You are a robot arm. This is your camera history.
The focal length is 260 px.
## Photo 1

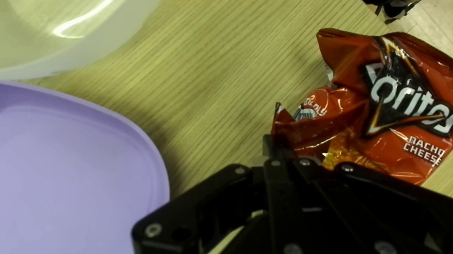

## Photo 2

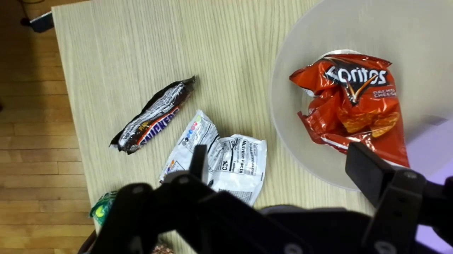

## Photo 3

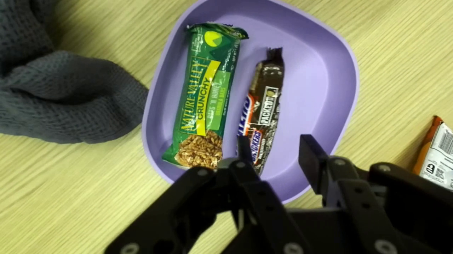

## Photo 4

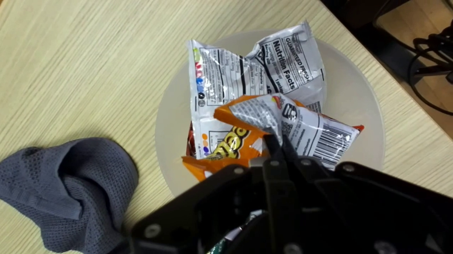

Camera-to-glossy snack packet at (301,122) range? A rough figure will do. around 17 cm
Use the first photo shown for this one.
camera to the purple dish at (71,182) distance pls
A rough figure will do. around 21 cm
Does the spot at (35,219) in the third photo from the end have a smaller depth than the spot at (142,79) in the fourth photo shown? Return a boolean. false
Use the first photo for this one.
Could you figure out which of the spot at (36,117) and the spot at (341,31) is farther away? the spot at (36,117)
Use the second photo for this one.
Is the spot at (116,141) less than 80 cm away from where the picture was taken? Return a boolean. true
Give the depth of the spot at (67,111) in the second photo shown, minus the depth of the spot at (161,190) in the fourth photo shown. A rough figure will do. 67 cm
